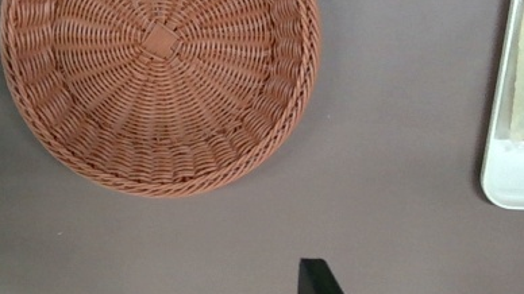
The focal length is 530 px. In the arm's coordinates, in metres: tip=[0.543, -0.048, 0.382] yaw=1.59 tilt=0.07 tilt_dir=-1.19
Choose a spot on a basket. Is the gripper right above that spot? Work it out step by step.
Basket: at (160, 35)
Spot straight below the gripper: (198, 80)
Offset right in the picture: about -0.038 m
Offset up in the picture: about 0.045 m
Picture right, in the arm's axes = (cos(yaw), sin(yaw)) = (cos(1.59), sin(1.59)) = (-0.019, 1.000)
Picture up, in the arm's axes = (-sin(yaw), cos(yaw)) = (-1.000, -0.019)
Move = offset right * picture right + offset up * picture up = -0.038 * (-0.019, 1.000) + 0.045 * (-1.000, -0.019) = (-0.044, -0.039) m
Target = tip + move = (0.543, -0.048) + (-0.044, -0.039) = (0.499, -0.087) m
Distance to move = sqrt((-0.044)^2 + (-0.039)^2) = 0.059 m
Lined up (within 0.02 m)? 0.059 >= 0.02, so no
